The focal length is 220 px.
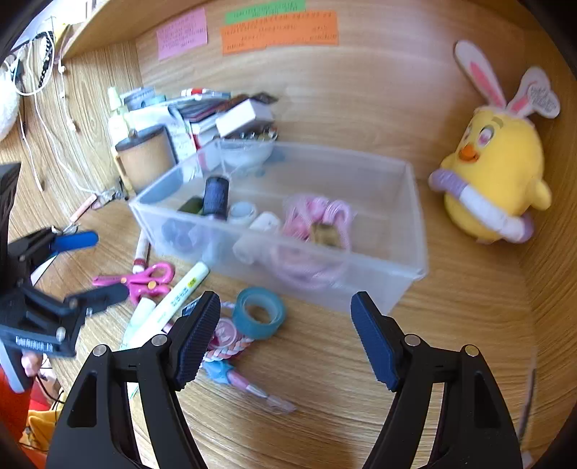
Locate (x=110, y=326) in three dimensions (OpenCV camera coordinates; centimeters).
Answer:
(-18.2, 9.2, 16.7)

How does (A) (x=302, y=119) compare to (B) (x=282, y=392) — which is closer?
(B) (x=282, y=392)

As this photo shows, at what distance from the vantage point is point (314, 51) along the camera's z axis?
0.252m

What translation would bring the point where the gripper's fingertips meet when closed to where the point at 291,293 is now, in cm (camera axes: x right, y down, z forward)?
(0.5, 0.9, 5.6)

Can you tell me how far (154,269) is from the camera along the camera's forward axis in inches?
8.54

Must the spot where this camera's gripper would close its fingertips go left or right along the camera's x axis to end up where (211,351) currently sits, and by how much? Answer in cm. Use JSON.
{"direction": "left", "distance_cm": 5.2}

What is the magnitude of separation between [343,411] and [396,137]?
0.365 meters

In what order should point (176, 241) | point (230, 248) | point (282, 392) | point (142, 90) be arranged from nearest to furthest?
point (282, 392) < point (230, 248) < point (176, 241) < point (142, 90)

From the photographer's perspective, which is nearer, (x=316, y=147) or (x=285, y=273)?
(x=285, y=273)

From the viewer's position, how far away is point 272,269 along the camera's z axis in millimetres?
168

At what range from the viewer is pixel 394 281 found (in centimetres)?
12.6

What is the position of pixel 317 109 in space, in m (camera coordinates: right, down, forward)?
(0.054, -0.214, 0.322)

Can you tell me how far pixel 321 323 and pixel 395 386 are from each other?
11.7 centimetres

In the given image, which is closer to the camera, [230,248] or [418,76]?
[230,248]

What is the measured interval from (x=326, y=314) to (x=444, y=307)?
0.382 feet

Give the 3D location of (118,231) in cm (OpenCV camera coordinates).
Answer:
(-26.2, -1.3, 28.1)

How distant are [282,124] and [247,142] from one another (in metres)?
0.129

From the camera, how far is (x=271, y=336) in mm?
166

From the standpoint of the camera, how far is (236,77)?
32.2 centimetres

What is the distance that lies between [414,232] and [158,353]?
0.164m

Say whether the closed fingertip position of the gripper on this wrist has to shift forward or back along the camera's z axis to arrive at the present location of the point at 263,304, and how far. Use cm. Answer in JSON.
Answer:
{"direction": "forward", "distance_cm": 4.1}

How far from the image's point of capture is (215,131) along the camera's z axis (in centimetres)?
34.4

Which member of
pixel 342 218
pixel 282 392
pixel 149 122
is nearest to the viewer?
pixel 282 392

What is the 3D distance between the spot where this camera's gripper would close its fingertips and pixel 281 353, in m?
0.057

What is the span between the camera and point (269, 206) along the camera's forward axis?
11.28 inches

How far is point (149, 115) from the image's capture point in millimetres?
276

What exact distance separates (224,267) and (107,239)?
0.768ft
